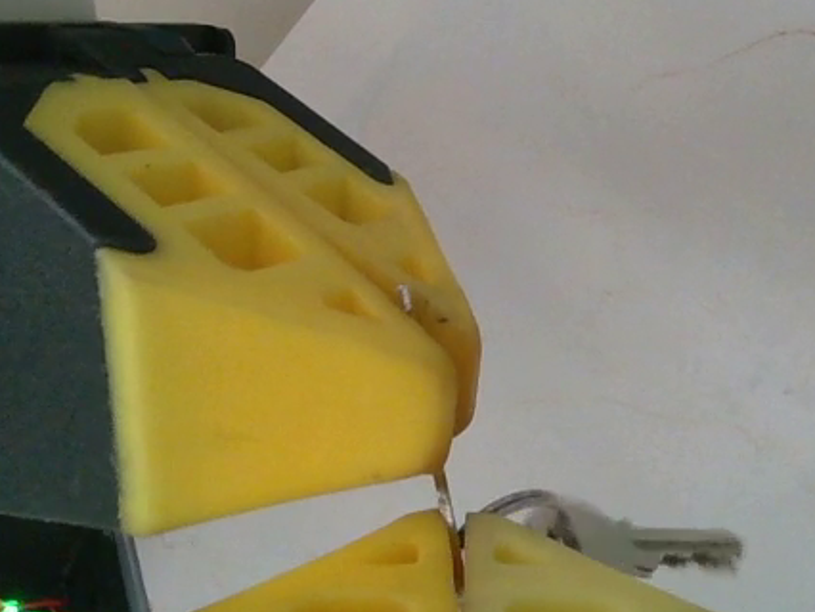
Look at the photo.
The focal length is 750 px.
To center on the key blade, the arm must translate right.
